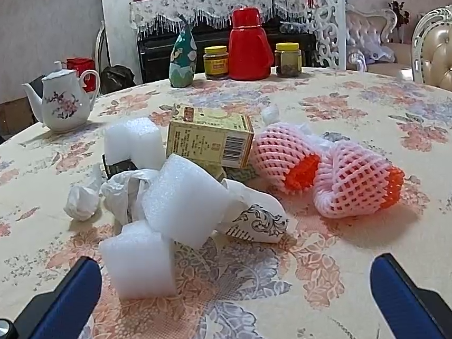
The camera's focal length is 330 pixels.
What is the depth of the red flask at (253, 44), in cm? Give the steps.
True size ≈ 13.5 cm
Edge pixels: (228, 44), (270, 44)
Size in pixels = 270 - 228 = 42 px
Distance from the camera = focal length · true size / size in pixels = 330 · 13.5 / 42 = 106.1 cm
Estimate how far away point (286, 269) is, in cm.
27.7
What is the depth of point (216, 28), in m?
2.589
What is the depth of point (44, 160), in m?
0.559
